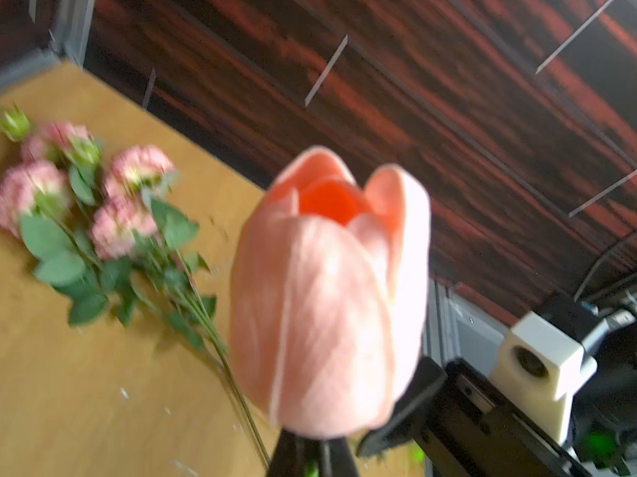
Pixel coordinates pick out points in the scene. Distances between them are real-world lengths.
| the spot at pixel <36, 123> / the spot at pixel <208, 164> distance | 22.8 centimeters |
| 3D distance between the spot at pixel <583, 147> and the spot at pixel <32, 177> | 70.0 centimeters |
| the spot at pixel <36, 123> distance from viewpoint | 44.7 centimeters |
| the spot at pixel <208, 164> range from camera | 58.6 centimeters |
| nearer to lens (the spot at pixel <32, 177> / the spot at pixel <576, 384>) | the spot at pixel <576, 384> |
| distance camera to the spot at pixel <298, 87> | 55.8 centimeters |
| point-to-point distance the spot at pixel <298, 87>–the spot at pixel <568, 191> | 45.0 centimeters |
